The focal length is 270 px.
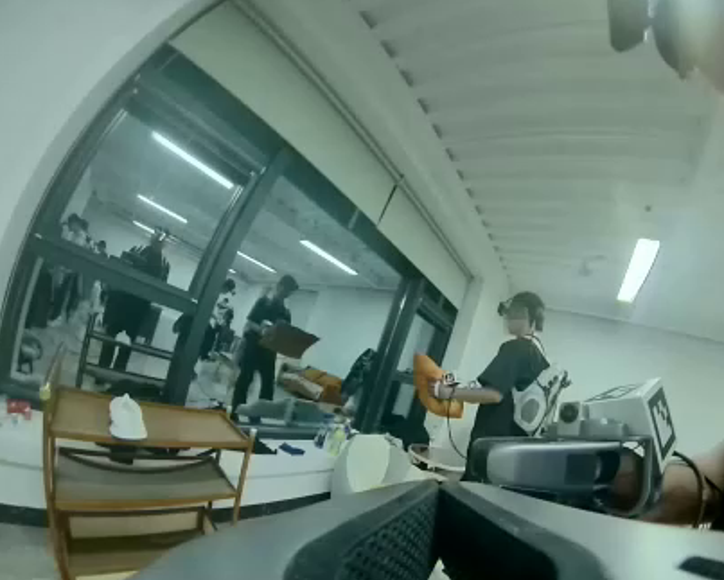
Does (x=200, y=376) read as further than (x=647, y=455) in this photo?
Yes

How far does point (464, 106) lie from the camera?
5.752ft

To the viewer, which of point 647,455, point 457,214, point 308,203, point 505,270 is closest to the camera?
point 647,455

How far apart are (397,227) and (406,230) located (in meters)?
0.126

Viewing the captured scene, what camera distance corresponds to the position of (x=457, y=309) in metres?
3.299

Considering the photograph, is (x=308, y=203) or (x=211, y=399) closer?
(x=211, y=399)

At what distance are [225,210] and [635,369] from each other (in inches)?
179.03

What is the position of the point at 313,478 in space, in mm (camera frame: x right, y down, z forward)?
(-369, 1174, 1499)

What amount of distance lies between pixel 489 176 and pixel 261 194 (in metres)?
1.845

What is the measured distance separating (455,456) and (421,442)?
39.6 centimetres

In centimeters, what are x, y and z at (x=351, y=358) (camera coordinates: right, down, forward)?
(-11.3, 62.2, 248.3)

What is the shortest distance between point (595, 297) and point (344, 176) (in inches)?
134.66

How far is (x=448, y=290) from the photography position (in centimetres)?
304.7

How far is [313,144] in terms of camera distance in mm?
1698

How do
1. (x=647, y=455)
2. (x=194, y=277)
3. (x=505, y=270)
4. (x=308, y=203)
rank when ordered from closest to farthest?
(x=647, y=455) < (x=194, y=277) < (x=308, y=203) < (x=505, y=270)

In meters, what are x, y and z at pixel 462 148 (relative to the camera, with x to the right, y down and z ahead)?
(0.764, -1.208, 2.096)

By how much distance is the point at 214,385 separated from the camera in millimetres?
1649

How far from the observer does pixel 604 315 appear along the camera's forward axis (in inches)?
115.18

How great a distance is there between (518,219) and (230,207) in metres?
2.488

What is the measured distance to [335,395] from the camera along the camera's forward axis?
2.365 metres

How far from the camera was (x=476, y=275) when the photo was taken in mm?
3380

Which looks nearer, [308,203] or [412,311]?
[308,203]

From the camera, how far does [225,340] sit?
1.727m
